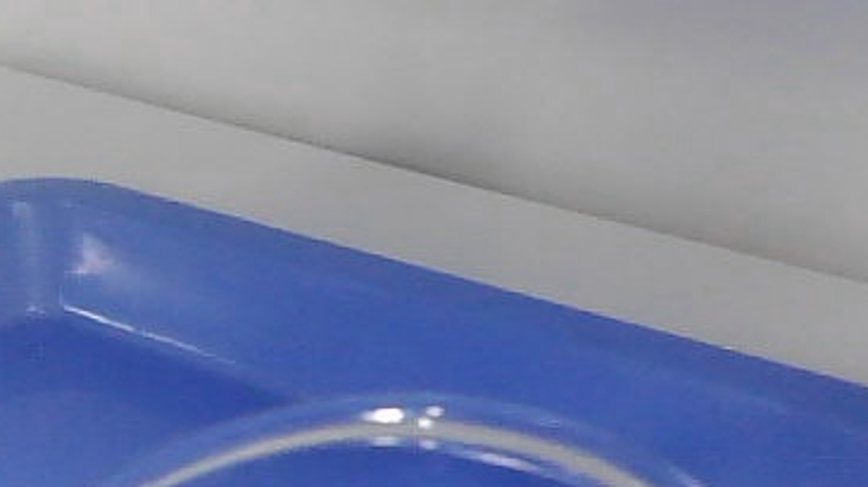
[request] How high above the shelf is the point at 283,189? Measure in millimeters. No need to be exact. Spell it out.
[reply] zero millimetres
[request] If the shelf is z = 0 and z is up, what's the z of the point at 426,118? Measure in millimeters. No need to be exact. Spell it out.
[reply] eighteen millimetres
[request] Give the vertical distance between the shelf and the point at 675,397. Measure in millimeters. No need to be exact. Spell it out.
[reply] twenty-six millimetres
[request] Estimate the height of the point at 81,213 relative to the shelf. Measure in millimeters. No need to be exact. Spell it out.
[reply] thirty-one millimetres
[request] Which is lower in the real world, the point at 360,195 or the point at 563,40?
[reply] the point at 360,195
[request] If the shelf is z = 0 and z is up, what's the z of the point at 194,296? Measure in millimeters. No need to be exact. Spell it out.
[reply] seventeen millimetres
